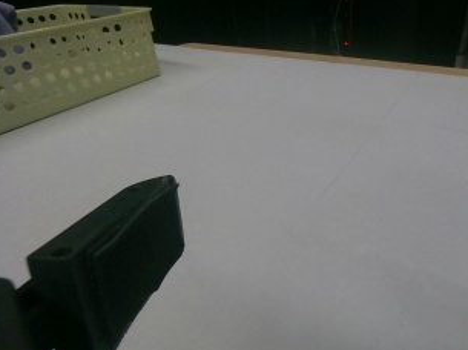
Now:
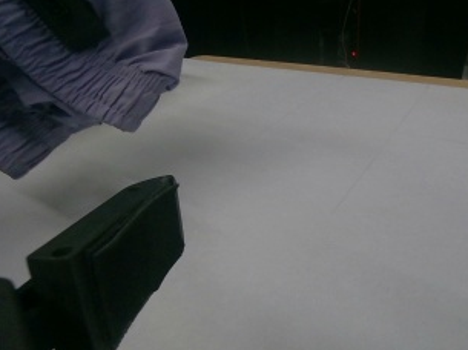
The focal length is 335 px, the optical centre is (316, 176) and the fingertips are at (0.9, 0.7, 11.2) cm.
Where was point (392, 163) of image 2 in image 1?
[381, 151]
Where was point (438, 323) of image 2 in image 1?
[427, 311]
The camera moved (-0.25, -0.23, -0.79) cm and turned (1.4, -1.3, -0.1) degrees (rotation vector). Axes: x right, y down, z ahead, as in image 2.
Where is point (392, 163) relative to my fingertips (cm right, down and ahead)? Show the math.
In image 1: (381, 151)
Lens distortion: small
Without the rotation = (381, 151) rotated by (-1.4, 1.3, 0.1) degrees = (389, 159)
Disparity in y = 159 - 163 = -4 px, too small to triangulate
Depth by eye: about 27.3 cm
Right of the camera = (x - centre x) * depth / focal length = (392 - 316) * 27.3 / 335 = 6.2 cm
Down from the camera = (y - centre y) * depth / focal length = (163 - 176) * 27.3 / 335 = -1.1 cm
Offset = (right, down, depth) - fingertips = (6.2, -1.1, 27.3) - (0.9, 0.7, 11.2) = (5.3, -1.8, 16.1) cm
Between the fingers? no
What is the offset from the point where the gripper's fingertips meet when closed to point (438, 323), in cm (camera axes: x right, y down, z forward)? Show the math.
In image 1: (427, 311)
Lens distortion: small
Without the rotation = (427, 311) rotated by (-1.4, 1.3, 0.1) degrees = (436, 322)
Disparity in x = 436 - 438 = -2 px, too small to triangulate
Depth by eye: about 15.5 cm
Right of the camera = (x - centre x) * depth / focal length = (438 - 316) * 15.5 / 335 = 5.6 cm
Down from the camera = (y - centre y) * depth / focal length = (323 - 176) * 15.5 / 335 = 6.8 cm
Offset = (right, down, depth) - fingertips = (5.6, 6.8, 15.5) - (0.9, 0.7, 11.2) = (4.7, 6.1, 4.3) cm
Between the fingers? no
